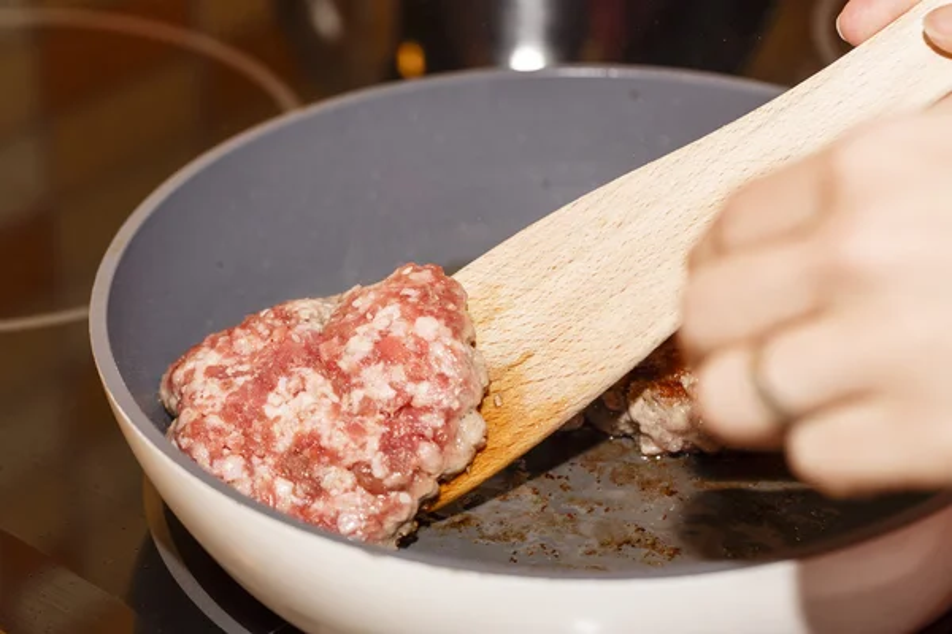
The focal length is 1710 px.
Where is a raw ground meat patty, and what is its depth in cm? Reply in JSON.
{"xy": [338, 404], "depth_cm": 45.5}
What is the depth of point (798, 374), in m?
0.332
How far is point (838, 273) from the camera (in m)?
0.329
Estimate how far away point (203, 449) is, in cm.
44.7
